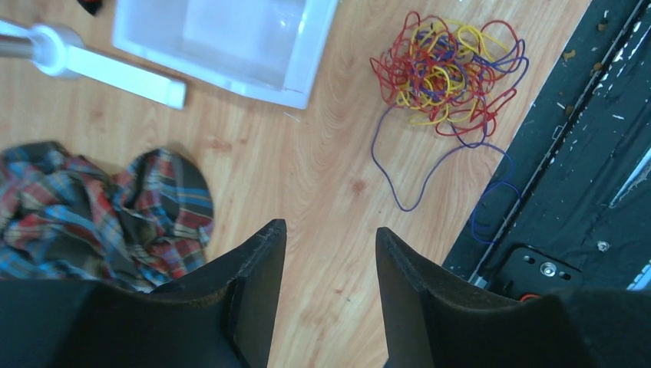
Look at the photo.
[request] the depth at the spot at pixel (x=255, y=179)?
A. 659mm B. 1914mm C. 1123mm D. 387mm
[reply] D. 387mm
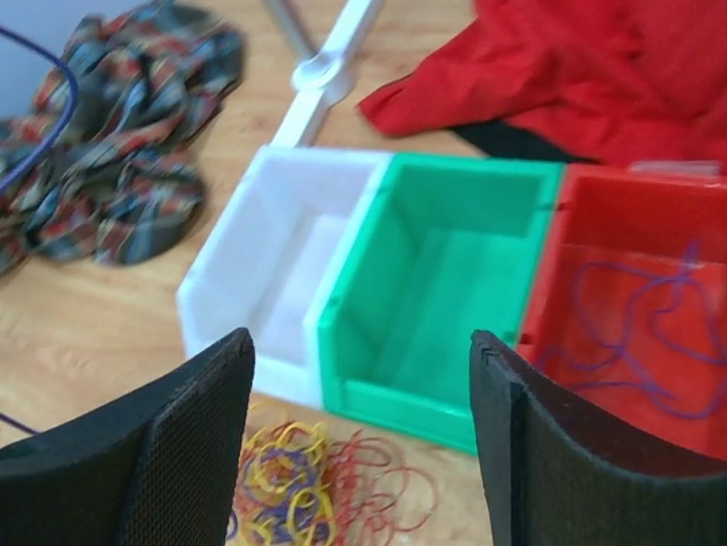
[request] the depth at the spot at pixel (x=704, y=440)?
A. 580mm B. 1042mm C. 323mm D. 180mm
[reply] C. 323mm
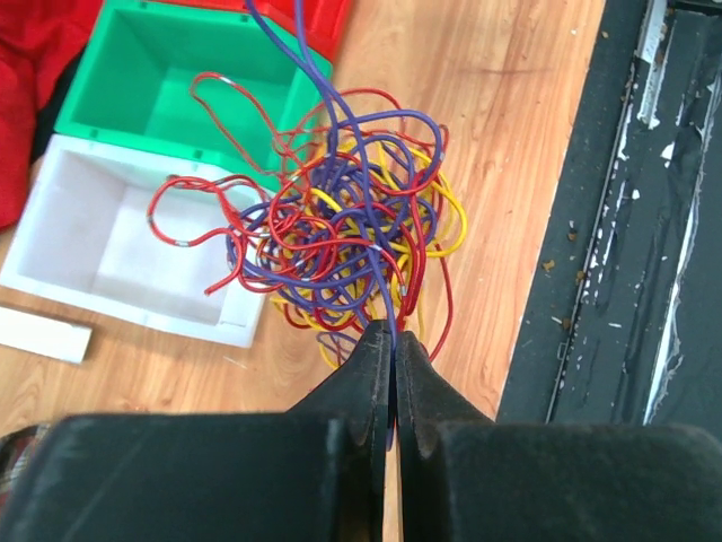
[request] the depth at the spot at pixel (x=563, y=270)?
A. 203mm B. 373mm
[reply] B. 373mm
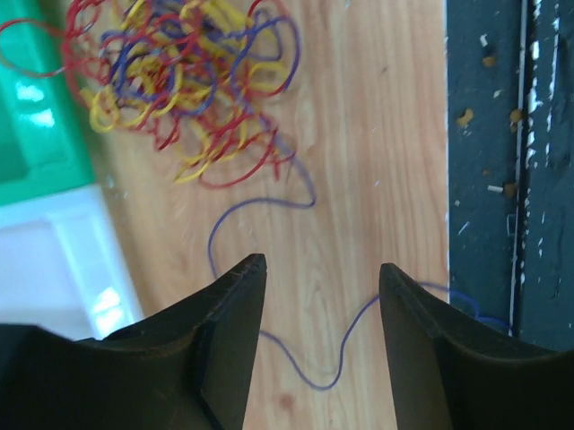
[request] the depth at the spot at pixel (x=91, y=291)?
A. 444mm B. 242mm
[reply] B. 242mm
